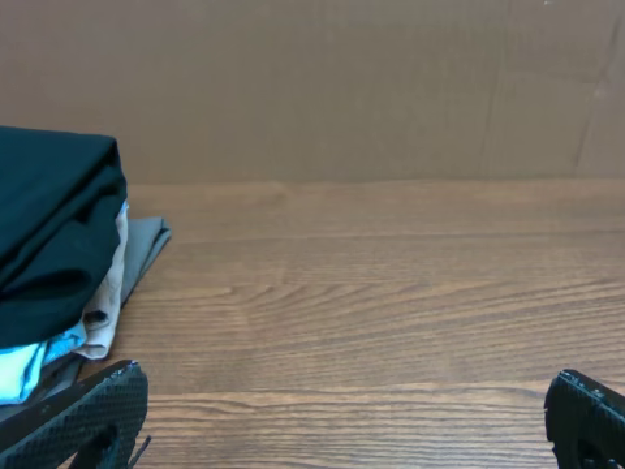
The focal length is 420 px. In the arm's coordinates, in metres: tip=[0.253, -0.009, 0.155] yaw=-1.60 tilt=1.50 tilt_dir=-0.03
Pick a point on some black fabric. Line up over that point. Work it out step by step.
Black fabric: at (29, 184)
Where the gripper would land: below the picture
Offset right in the picture ≈ -0.239 m
Offset up in the picture ≈ 0.224 m
Picture right, in the arm's axes = (cos(yaw), sin(yaw)) = (cos(-1.60), sin(-1.60)) = (-0.029, -1.000)
Picture up, in the arm's axes = (-sin(yaw), cos(yaw)) = (1.000, -0.029)
Move = offset right * picture right + offset up * picture up = -0.239 * (-0.029, -1.000) + 0.224 * (1.000, -0.029) = (0.231, 0.233) m
Target = tip + move = (0.253, -0.009) + (0.231, 0.233) = (0.484, 0.224) m
Length of the move = sqrt(0.231^2 + 0.233^2) = 0.328 m
Lined up before moving (within 0.02 m)? 0.328 >= 0.02, so no
